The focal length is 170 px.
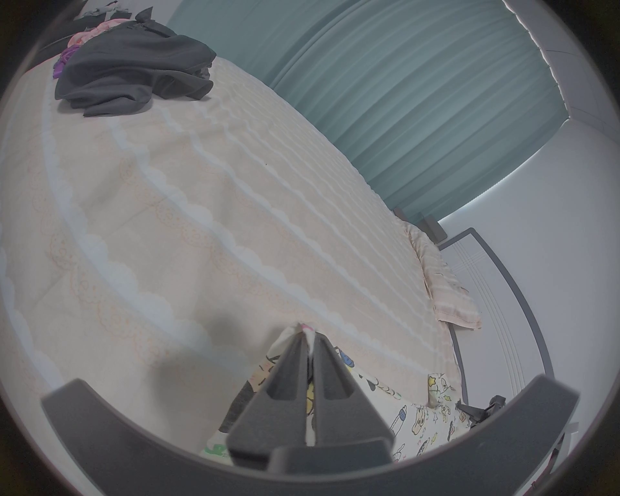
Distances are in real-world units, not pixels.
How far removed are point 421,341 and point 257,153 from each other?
51.4 centimetres

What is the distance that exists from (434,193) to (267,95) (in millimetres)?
1391

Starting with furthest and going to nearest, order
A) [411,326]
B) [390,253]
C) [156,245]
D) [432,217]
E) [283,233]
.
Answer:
[432,217]
[390,253]
[411,326]
[283,233]
[156,245]

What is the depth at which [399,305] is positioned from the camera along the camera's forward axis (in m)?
0.322

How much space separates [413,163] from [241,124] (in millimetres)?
1280

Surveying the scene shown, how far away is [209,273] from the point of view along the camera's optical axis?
0.108 metres

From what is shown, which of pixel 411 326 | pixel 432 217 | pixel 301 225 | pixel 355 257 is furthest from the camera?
pixel 432 217

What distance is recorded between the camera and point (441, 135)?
0.865 metres

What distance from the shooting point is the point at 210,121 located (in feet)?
0.648

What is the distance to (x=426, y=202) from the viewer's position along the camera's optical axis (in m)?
1.236

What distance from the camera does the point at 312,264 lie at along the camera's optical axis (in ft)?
0.640

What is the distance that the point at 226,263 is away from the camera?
122 mm

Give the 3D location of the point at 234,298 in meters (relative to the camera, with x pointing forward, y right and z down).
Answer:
(0.112, -0.054, 0.037)

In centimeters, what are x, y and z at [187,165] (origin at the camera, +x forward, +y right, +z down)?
(13.5, -12.3, -8.3)

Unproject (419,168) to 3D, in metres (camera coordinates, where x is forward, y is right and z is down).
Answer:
(1.065, 0.847, -0.612)

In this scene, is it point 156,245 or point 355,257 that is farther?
point 355,257

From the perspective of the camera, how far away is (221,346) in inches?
3.50

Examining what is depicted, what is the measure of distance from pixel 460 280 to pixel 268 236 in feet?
3.911

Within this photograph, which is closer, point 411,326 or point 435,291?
point 411,326

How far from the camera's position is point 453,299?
0.567m

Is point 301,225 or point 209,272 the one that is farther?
point 301,225

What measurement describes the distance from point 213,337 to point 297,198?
0.694ft

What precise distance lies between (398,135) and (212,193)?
131.4 centimetres
